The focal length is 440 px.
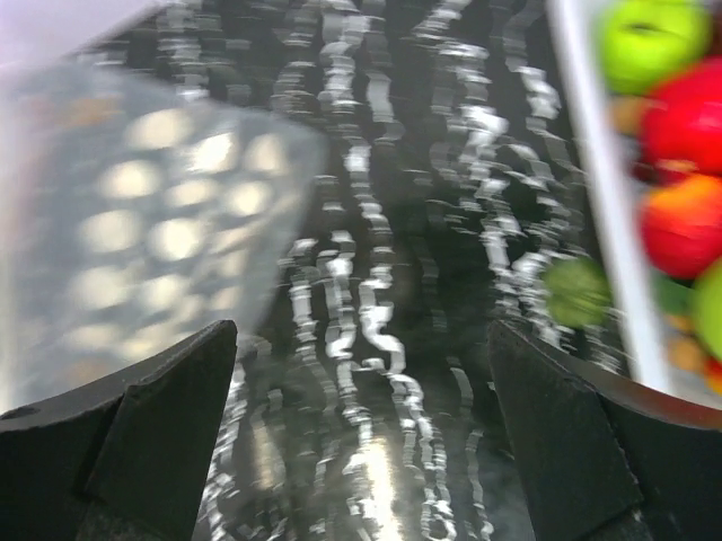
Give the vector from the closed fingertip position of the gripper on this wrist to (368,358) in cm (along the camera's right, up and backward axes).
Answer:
(0.4, -5.6, -24.9)

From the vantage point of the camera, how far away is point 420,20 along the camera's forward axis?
1.470 ft

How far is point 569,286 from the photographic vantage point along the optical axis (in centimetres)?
33.8

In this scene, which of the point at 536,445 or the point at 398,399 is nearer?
the point at 536,445

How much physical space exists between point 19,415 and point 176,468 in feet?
0.12

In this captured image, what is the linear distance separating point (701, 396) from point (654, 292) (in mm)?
74

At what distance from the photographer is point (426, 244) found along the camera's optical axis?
15.72 inches

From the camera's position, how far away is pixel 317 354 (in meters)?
0.42

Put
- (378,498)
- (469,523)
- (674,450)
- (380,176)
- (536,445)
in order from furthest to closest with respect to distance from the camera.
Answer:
1. (380,176)
2. (378,498)
3. (469,523)
4. (536,445)
5. (674,450)

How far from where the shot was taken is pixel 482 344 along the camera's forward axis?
1.199 feet

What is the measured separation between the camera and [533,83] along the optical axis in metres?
0.39

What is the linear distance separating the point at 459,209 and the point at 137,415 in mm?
346

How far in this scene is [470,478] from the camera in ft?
1.15

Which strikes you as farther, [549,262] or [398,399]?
[398,399]

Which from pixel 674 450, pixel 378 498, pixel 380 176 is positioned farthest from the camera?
pixel 380 176

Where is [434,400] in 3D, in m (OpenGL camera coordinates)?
(0.058, -0.105, -0.371)

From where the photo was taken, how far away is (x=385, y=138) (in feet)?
1.43

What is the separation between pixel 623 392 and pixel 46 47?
85.8 centimetres

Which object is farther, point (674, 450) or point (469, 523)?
point (469, 523)

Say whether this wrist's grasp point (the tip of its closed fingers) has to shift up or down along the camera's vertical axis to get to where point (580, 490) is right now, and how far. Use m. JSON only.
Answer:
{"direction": "down", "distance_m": 0.024}

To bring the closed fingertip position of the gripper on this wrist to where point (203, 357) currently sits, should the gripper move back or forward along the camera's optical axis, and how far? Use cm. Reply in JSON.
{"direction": "back", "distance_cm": 2.9}

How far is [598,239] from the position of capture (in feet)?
1.14

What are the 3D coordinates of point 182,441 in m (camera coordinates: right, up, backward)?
(-0.045, -0.040, -0.107)

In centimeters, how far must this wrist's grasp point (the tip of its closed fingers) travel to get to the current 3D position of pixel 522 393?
5.5

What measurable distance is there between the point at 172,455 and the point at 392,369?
0.980 feet

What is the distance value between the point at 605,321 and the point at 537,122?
7.06 inches

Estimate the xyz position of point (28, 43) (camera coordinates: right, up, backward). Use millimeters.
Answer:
(-495, 341, -643)
